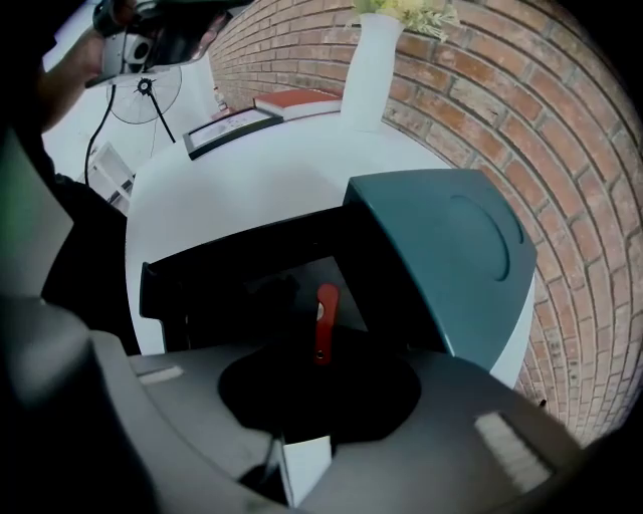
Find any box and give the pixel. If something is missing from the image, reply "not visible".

(221, 270)

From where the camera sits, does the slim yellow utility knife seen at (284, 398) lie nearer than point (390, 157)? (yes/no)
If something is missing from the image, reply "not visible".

not visible

